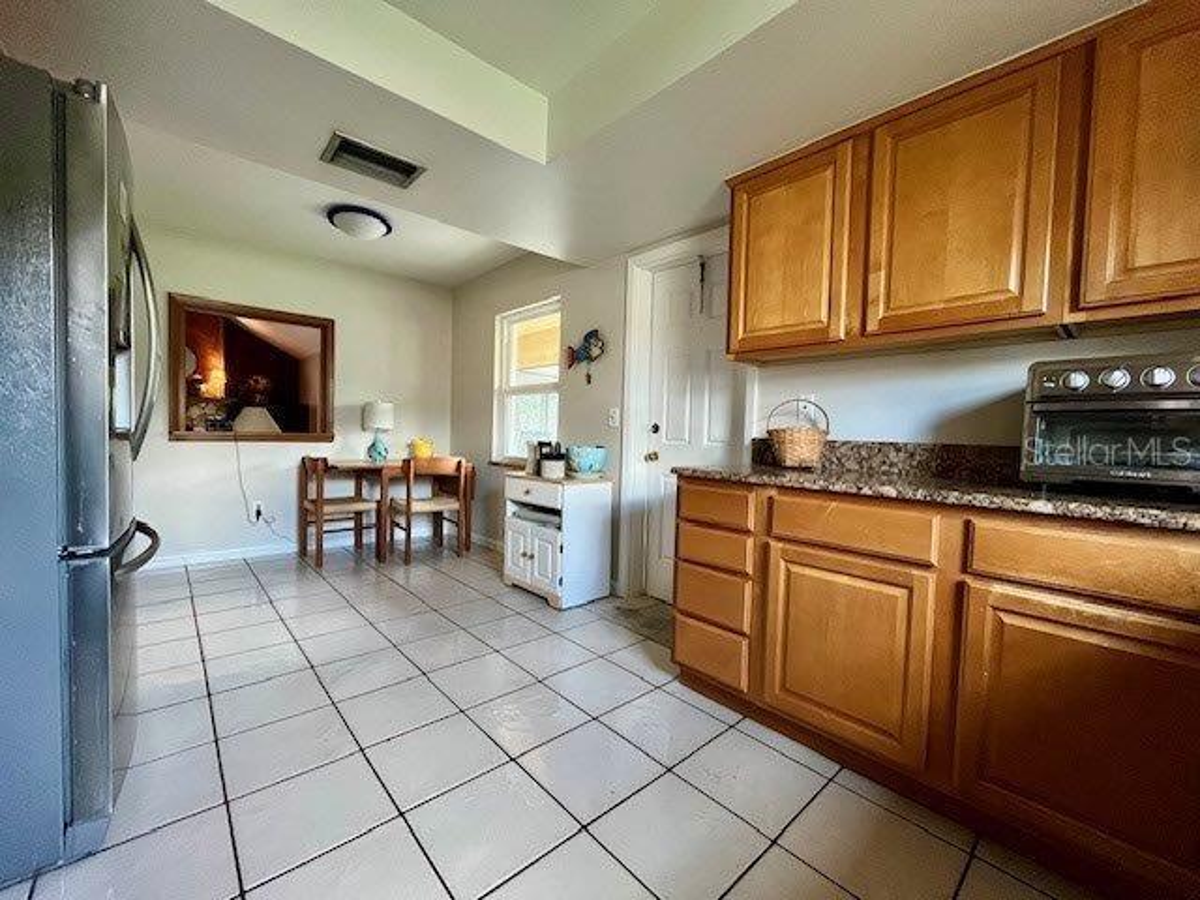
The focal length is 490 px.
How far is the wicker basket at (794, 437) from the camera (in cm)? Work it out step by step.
Endpoints: (797, 396), (797, 470)
True span ≈ 29.8 cm
Apparent span = 470 - 396 = 74 px
Depth = focal length · true span / apparent span = 490 · 29.8 / 74 = 197.3 cm
